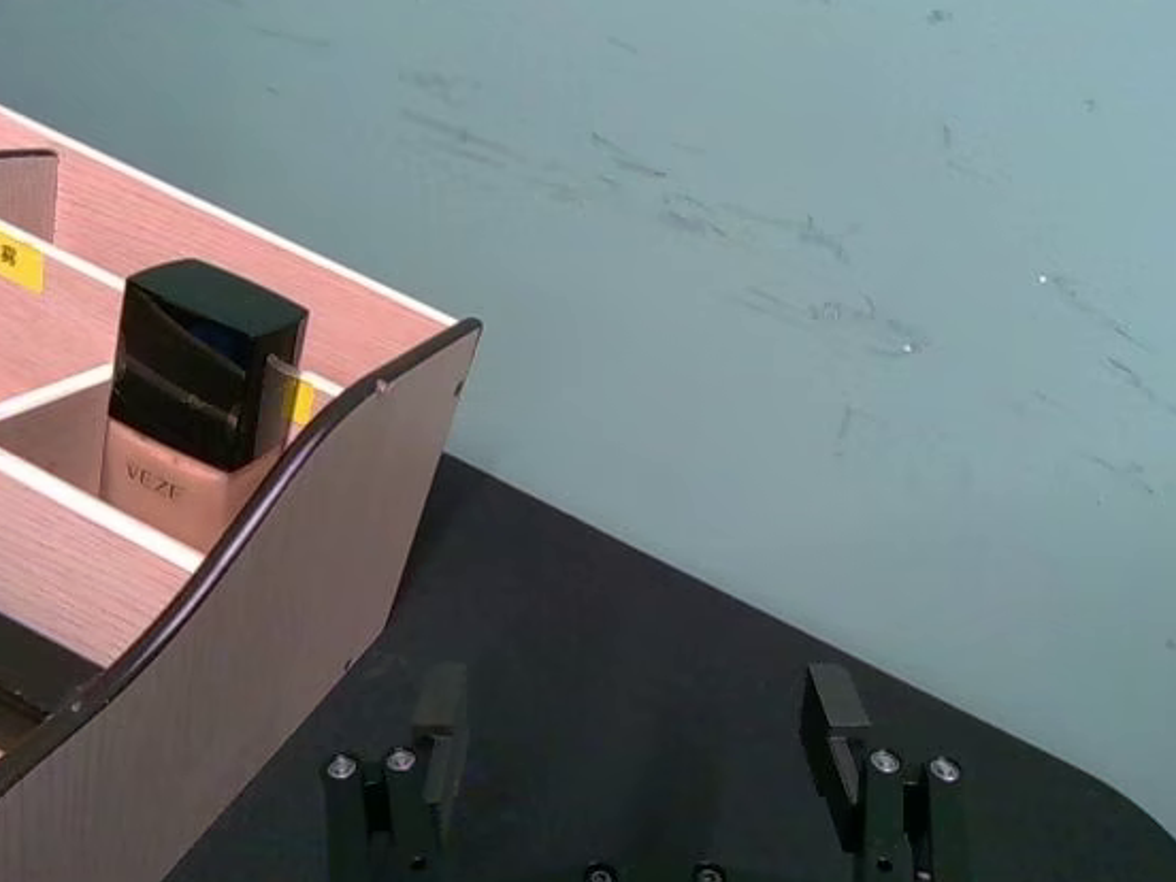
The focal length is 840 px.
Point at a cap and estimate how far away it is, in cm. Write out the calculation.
Pixel: (207, 348)
Opposite edges: (191, 454), (221, 271)
Span in the image = √((221 - 191)² + (454 - 271)²) = 185 px
True span ≈ 4.7 cm
Depth = focal length × true span / span in the image = 840 × 4.7 / 185 = 21.3 cm
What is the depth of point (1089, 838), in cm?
37.0
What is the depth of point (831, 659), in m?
0.416
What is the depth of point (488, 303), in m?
0.443
